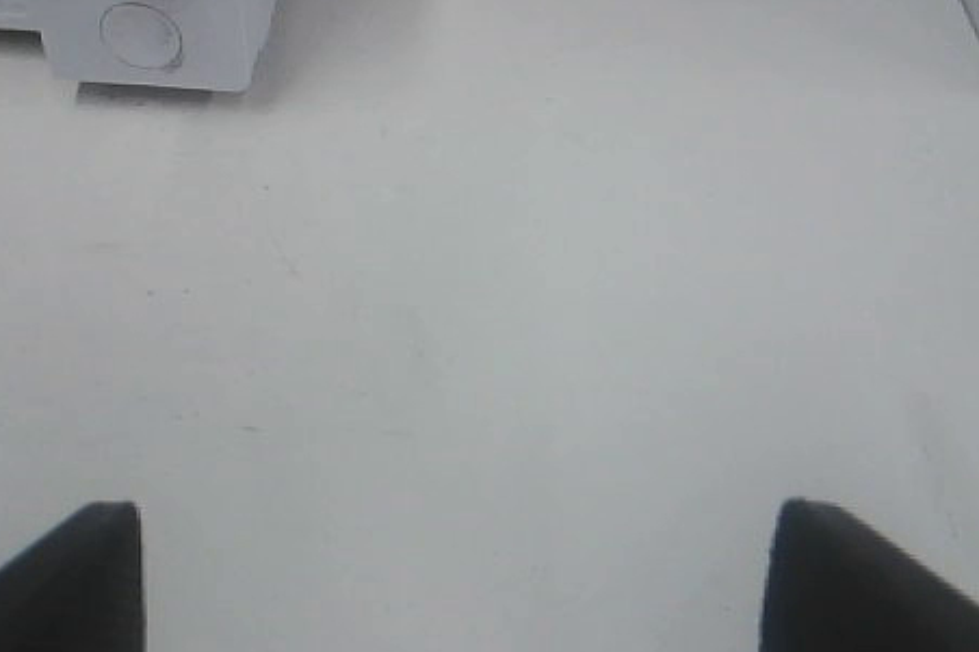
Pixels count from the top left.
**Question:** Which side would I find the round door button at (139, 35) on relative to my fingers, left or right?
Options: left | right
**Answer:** left

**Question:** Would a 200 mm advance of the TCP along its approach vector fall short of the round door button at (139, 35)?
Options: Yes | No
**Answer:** Yes

